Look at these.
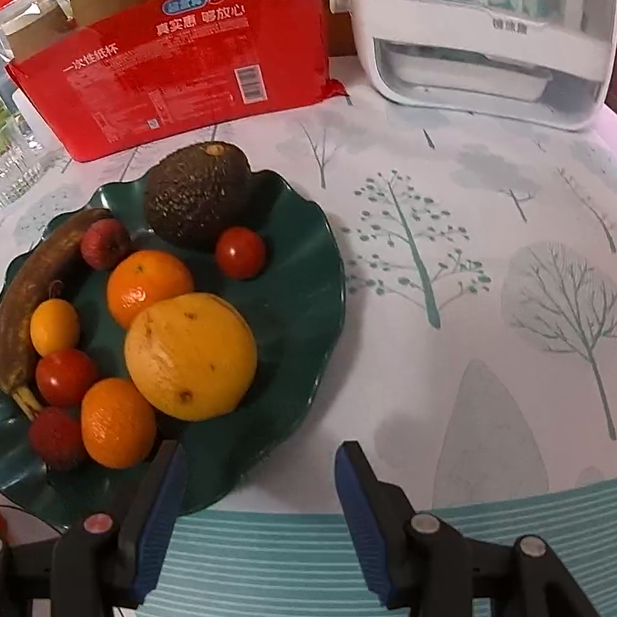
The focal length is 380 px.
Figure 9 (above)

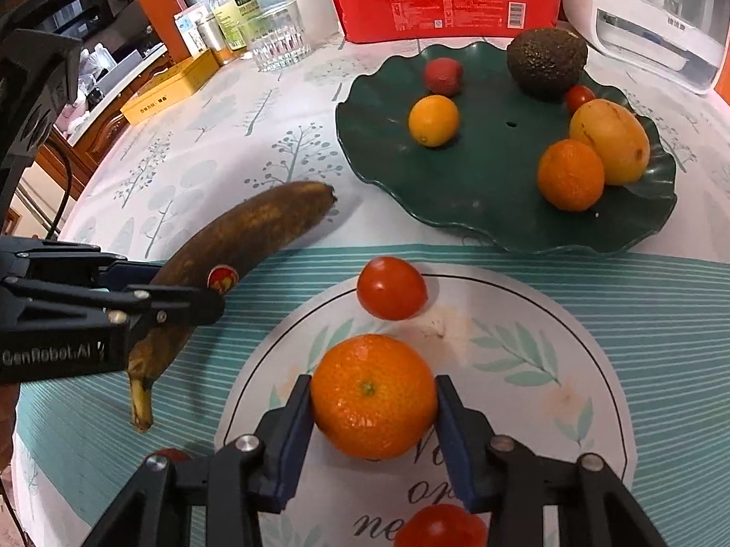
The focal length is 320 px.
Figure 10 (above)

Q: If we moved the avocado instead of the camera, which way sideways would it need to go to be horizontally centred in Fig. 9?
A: right
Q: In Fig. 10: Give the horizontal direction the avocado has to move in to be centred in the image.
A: left
